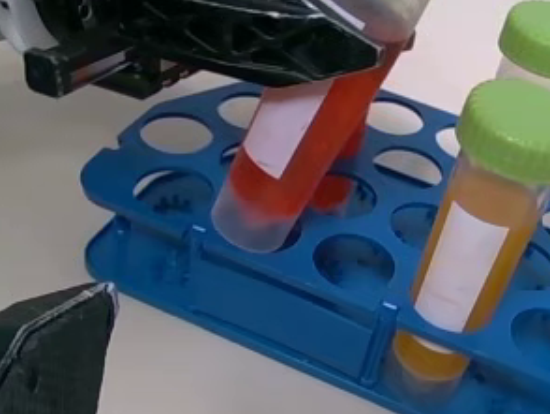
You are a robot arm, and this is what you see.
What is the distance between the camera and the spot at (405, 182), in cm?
About 30.0cm
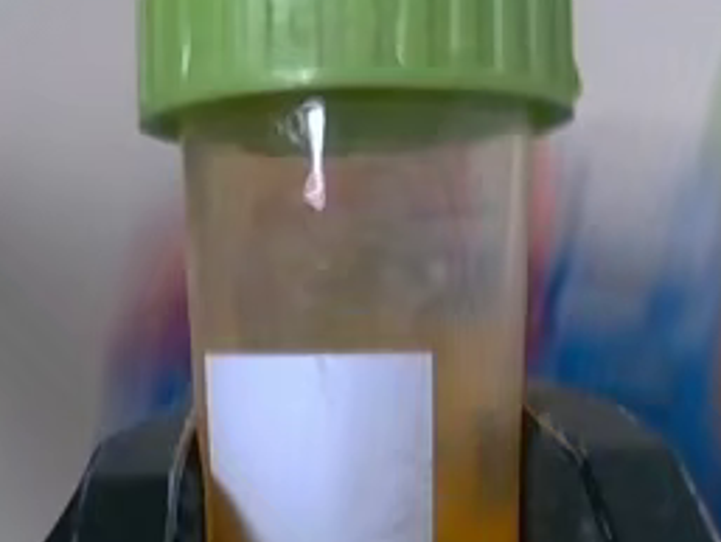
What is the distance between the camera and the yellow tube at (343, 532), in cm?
About 7.6cm
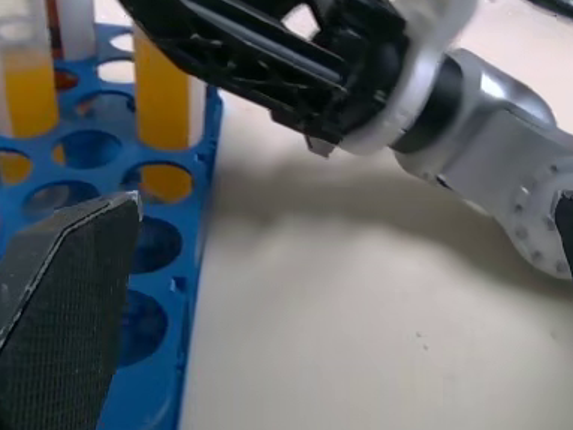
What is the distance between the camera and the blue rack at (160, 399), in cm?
About 16.6cm
